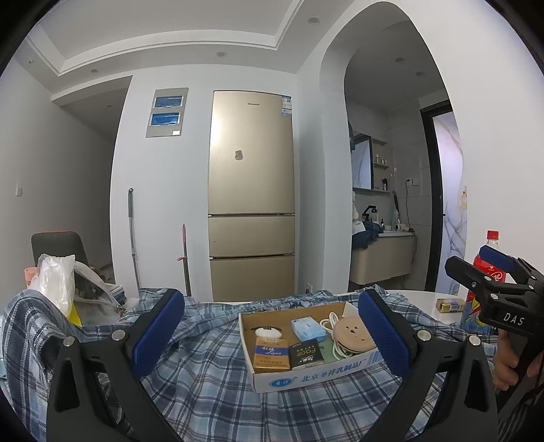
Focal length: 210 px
[request] Give me the range from the camera to the fridge near 251,193.
[reply] around 1.22 metres
[request] Estimate the extra distance from the camera to point 111,146 compared with point 437,171.
[reply] around 1.22 metres
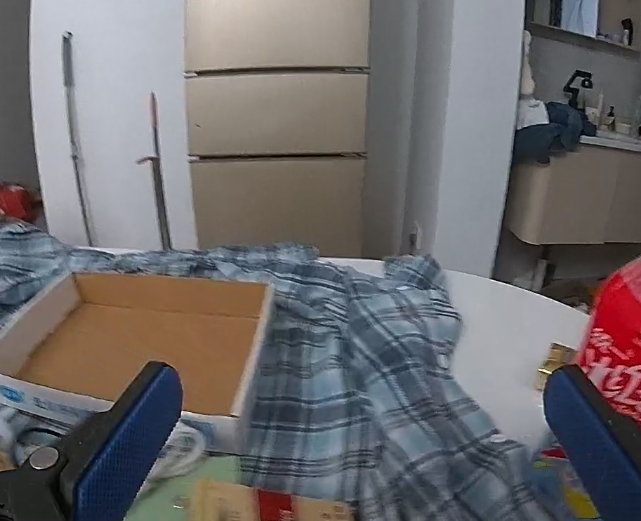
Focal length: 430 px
[request] Give me the range from the camera to the fridge near 277,54.
[reply] around 1.09 metres
[request] Estimate the extra distance from the camera to point 592,220 compared with the open box near 137,342.
[reply] around 1.00 metres
